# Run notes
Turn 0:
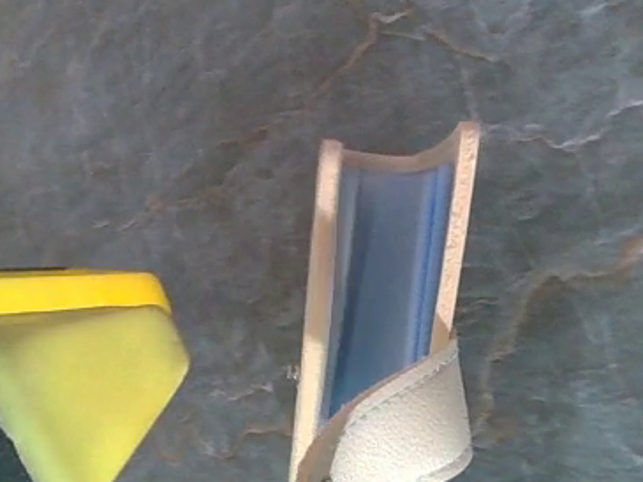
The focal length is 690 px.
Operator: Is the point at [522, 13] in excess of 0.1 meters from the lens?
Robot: Yes
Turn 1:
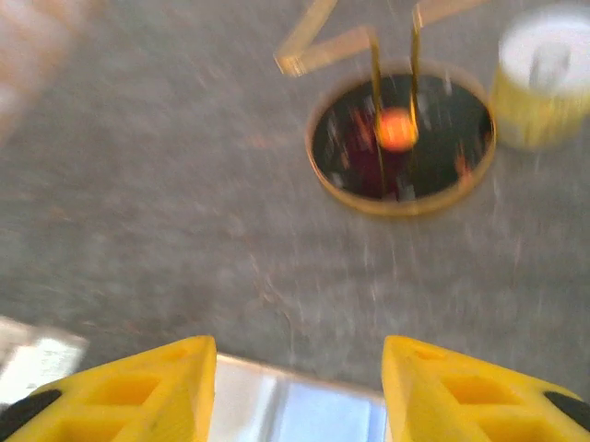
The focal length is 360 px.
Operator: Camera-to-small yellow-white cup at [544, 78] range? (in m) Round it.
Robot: 0.25 meters
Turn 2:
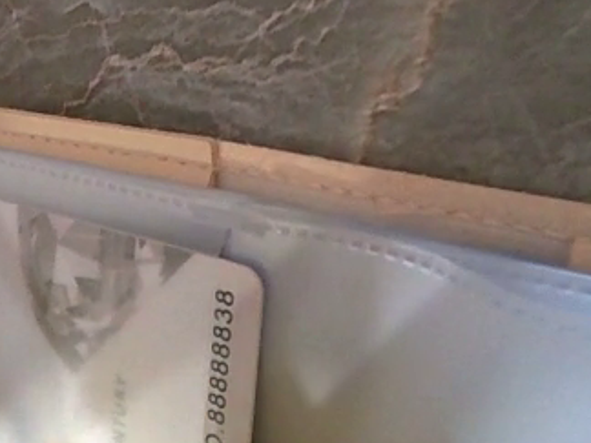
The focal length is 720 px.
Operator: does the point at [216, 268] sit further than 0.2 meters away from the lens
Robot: No
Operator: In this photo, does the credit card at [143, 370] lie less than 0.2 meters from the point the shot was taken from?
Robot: Yes
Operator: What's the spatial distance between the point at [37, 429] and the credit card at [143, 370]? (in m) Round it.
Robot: 0.03 meters
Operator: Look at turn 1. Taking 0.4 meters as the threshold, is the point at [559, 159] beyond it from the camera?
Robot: No
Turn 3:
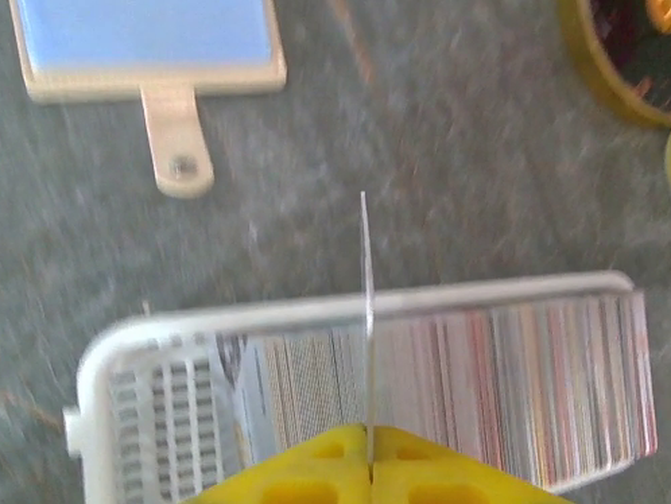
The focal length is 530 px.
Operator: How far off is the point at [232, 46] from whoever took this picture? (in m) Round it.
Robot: 0.23 meters
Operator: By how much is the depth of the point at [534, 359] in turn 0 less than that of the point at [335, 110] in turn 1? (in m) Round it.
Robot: 0.16 meters
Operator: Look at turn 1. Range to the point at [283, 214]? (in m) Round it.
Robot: 0.32 meters
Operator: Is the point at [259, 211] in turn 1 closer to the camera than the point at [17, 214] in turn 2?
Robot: No
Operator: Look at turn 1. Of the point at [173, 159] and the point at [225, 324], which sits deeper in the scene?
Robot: The point at [173, 159]
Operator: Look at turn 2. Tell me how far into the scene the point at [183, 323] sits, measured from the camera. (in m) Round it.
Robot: 0.09 meters
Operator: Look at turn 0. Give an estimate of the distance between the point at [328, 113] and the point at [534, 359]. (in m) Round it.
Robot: 0.10 meters
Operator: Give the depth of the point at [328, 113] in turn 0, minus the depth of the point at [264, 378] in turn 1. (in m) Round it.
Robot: -0.04 meters
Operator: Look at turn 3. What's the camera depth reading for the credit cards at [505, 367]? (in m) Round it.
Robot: 0.22 meters
